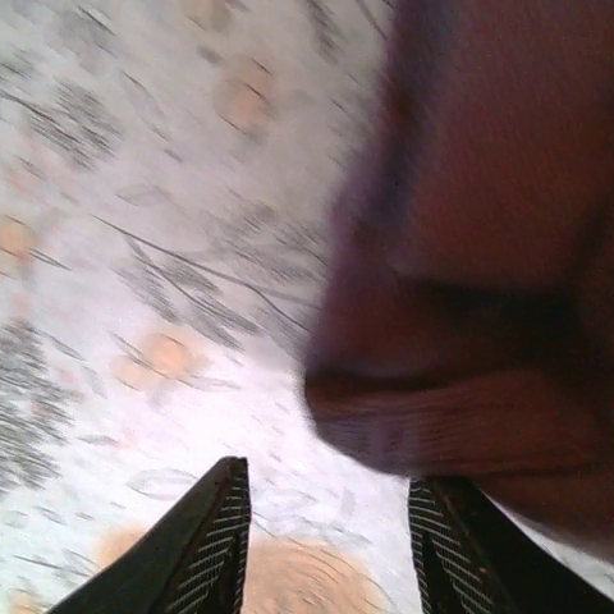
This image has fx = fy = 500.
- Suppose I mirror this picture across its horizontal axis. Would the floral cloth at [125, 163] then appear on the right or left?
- Left
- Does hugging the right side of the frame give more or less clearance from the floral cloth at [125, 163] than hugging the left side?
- More
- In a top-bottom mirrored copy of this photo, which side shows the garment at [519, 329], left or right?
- Right
